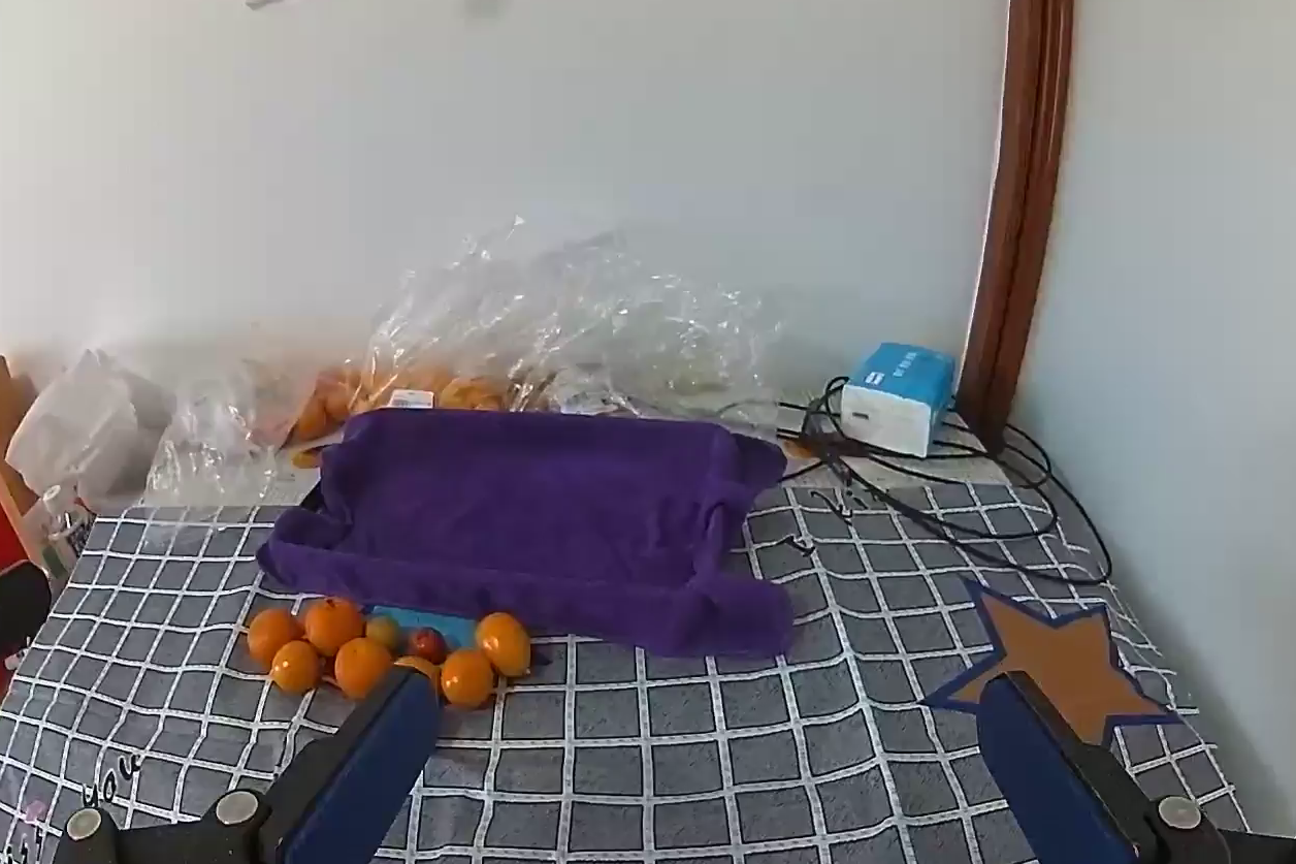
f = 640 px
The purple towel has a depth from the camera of 18.8 inches.
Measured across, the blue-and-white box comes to 3.6 inches.
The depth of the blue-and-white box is 22.2 inches.
